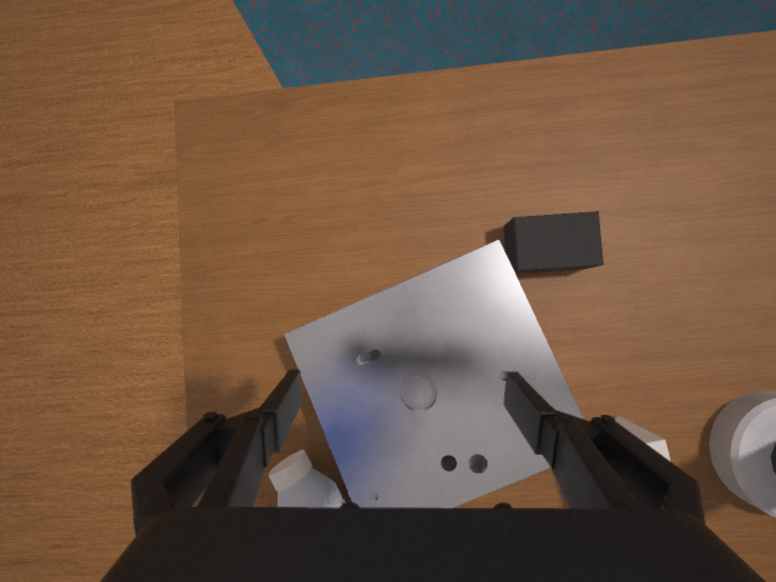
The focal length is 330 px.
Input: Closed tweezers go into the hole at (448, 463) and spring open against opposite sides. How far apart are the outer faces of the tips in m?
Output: 0.012
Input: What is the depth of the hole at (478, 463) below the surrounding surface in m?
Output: 0.014
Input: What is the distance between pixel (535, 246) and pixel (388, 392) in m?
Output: 0.155
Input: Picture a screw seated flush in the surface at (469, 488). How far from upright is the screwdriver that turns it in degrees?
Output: 0
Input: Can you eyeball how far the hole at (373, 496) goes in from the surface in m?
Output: 0.003
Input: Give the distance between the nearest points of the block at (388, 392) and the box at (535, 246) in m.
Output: 0.006
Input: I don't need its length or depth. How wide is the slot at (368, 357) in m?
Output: 0.007
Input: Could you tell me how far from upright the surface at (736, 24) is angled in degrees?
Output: 0
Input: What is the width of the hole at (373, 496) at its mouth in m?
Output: 0.007
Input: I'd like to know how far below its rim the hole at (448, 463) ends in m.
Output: 0.021
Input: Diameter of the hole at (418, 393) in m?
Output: 0.027
